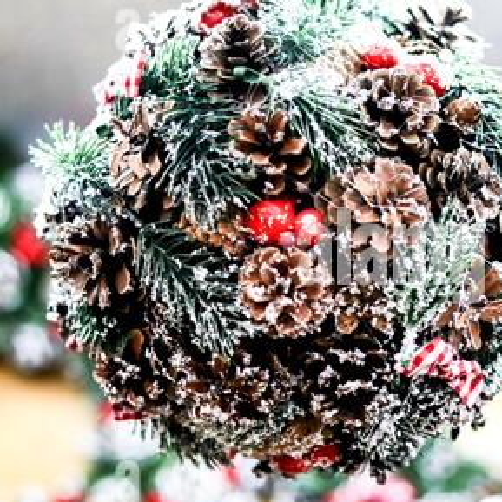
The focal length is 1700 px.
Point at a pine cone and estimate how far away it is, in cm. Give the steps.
Position in the image: (377, 204)
Opposite edges: (317, 204), (428, 202)
Size in the image = √((428 - 317)² + (204 - 202)²) = 111 px
Real size ≈ 4.1 cm
Depth = focal length × real size / size in the image = 1700 × 4.1 / 111 = 62.8 cm
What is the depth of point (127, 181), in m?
0.652
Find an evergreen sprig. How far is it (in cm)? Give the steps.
Position in the image: (435, 270)
Opposite edges: (405, 355), (466, 216)
Size in the image = √((466 - 405)² + (355 - 216)²) = 152 px
Real size ≈ 5.8 cm
Depth = focal length × real size / size in the image = 1700 × 5.8 / 152 = 64.9 cm
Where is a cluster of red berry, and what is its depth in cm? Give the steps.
Position in the image: (412, 66)
Opposite edges: (365, 52), (447, 89)
Size in the image = √((447 - 365)² + (89 - 52)²) = 90 px
Real size ≈ 3.5 cm
Depth = focal length × real size / size in the image = 1700 × 3.5 / 90 = 66.1 cm
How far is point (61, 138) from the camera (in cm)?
68.0
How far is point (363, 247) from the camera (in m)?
0.632
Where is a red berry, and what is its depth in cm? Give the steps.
Position in the image: (271, 221)
Opposite edges: (252, 233), (294, 207)
Size in the image = √((294 - 252)² + (233 - 207)²) = 49 px
Real size ≈ 1.8 cm
Depth = focal length × real size / size in the image = 1700 × 1.8 / 49 = 62.4 cm
